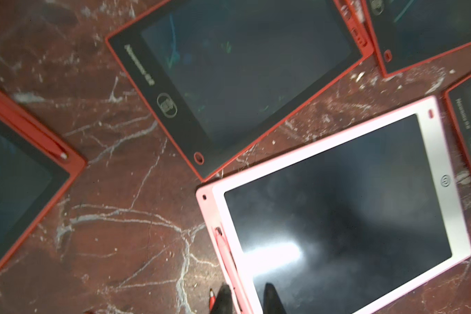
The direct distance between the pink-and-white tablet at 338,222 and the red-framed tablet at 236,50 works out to 19.2 centimeters.
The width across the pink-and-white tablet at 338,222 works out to 19.0 centimeters.
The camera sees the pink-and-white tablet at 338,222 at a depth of 24.5 centimeters.
